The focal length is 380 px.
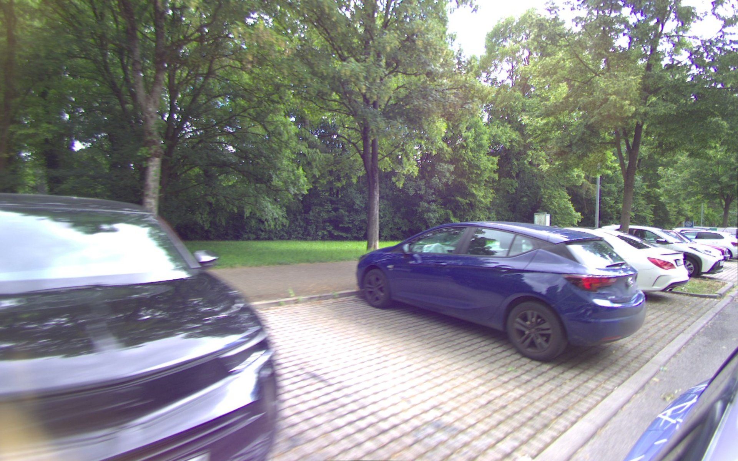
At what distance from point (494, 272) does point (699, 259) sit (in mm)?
11047

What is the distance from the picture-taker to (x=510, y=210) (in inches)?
1407

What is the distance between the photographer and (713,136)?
8727 mm

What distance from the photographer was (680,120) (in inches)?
375

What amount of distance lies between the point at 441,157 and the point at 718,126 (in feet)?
70.9

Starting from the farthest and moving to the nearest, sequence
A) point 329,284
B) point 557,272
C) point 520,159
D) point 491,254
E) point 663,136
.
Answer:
point 520,159
point 663,136
point 329,284
point 491,254
point 557,272

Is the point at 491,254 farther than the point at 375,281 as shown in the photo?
No

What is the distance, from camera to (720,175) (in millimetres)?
25460

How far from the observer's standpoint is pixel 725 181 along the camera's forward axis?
2469 cm

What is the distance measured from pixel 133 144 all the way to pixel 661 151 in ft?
56.6

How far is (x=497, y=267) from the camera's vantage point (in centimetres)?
457

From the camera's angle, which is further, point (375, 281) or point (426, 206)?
point (426, 206)

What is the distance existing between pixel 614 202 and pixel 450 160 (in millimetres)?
18719

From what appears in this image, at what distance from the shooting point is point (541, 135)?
13.0m

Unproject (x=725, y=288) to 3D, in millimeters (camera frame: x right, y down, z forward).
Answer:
(8374, 1394, 8828)

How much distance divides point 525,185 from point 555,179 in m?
2.55

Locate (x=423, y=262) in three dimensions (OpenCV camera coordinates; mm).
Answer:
(852, 495, 5445)

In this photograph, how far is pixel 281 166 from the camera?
18.1m

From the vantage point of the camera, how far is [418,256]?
5.55 m

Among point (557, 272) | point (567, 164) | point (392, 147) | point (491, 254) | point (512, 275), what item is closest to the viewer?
point (557, 272)

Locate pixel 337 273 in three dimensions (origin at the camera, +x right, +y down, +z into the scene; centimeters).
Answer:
(-62, 106, 879)

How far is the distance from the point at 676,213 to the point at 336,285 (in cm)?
4653
